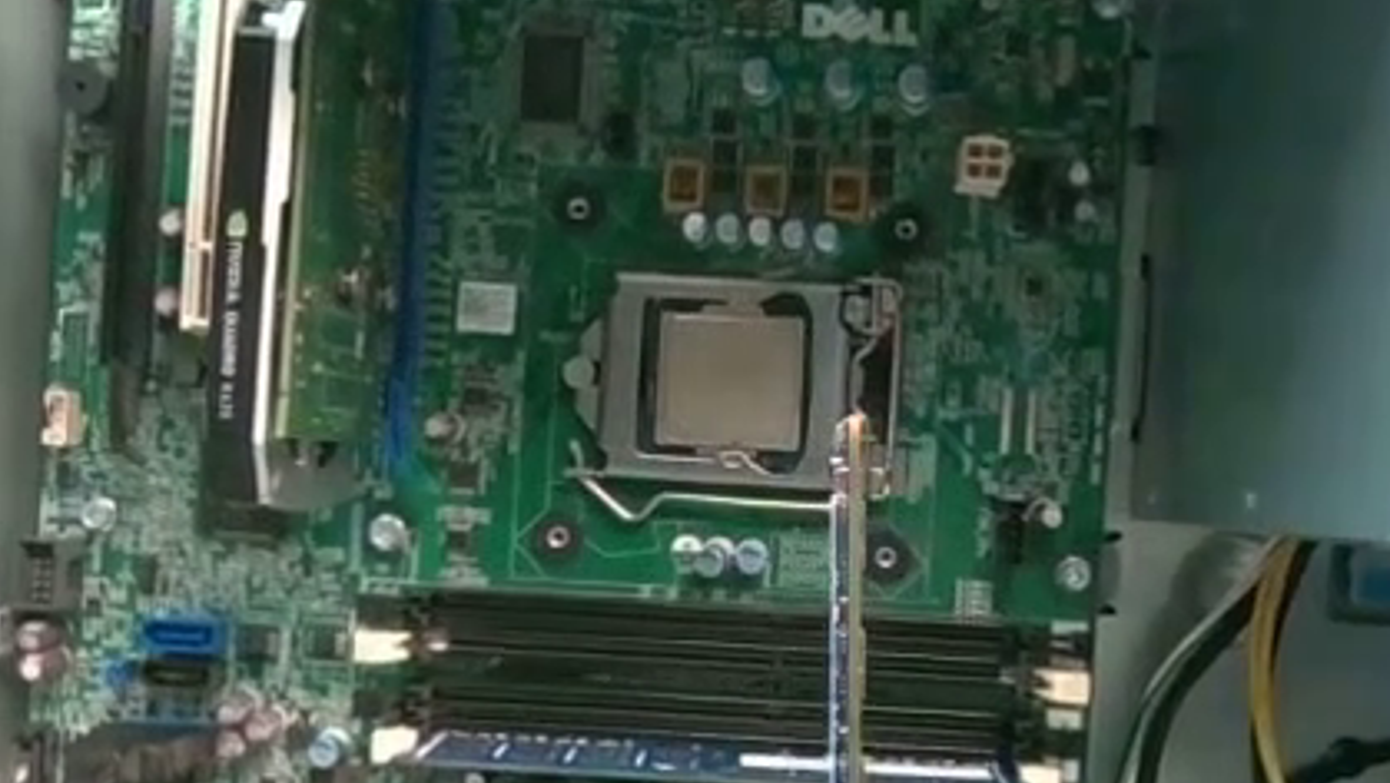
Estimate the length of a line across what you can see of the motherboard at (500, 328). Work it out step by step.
Real span ≈ 24.4 cm
Edge pixels: (54, 284), (1110, 390)
Span in pixels = √((1110 - 54)² + (390 - 284)²) = 1061 px
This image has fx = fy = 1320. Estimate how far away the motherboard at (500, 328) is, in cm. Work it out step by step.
Depth = focal length × real span / span in pixels = 1320 × 24.4 / 1061 = 30.4 cm
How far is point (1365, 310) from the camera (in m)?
0.20
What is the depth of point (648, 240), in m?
0.30
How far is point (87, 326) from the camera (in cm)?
29.9
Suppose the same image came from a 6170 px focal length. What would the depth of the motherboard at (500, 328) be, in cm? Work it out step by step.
Depth = focal length × real span / span in pixels = 6170 × 24.4 / 1061 = 141.9 cm
